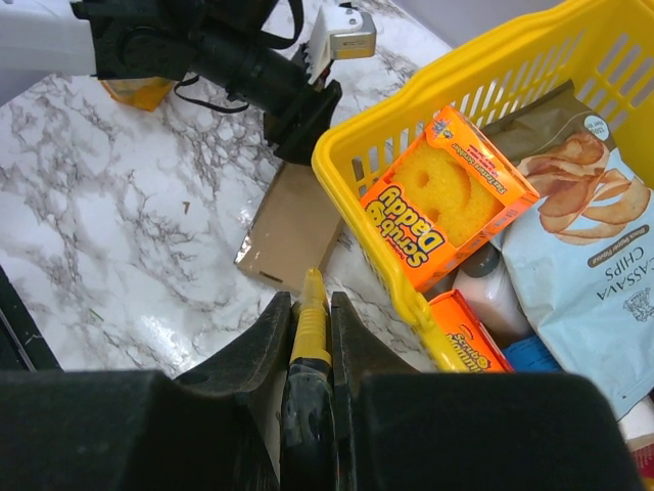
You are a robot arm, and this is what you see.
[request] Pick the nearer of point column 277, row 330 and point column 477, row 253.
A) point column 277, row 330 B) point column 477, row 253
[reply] A) point column 277, row 330
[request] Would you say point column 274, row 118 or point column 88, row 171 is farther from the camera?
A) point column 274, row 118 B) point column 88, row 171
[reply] B) point column 88, row 171
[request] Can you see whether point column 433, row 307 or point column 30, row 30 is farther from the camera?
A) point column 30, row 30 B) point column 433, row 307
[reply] B) point column 433, row 307
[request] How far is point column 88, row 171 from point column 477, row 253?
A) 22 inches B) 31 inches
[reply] A) 22 inches
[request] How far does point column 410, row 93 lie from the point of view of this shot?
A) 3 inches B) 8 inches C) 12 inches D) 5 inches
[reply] C) 12 inches
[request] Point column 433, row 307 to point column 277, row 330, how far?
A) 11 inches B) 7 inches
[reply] A) 11 inches
